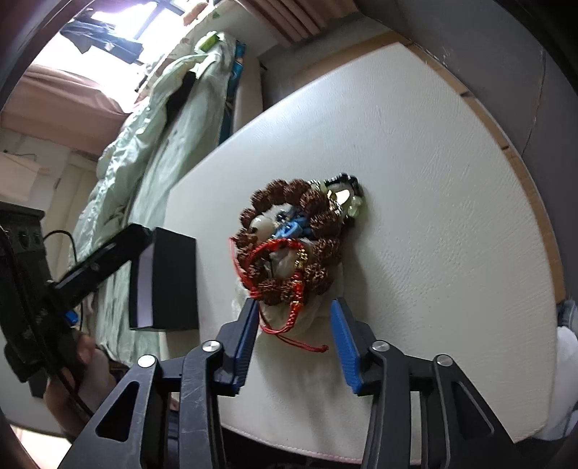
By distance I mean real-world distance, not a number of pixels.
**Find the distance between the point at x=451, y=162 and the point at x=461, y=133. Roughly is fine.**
It comes to 0.03 metres.

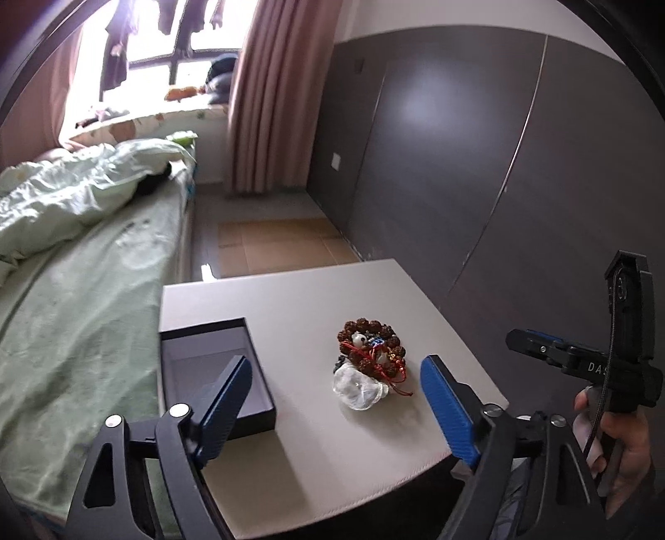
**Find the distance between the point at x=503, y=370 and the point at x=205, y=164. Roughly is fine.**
It comes to 1.91 metres.

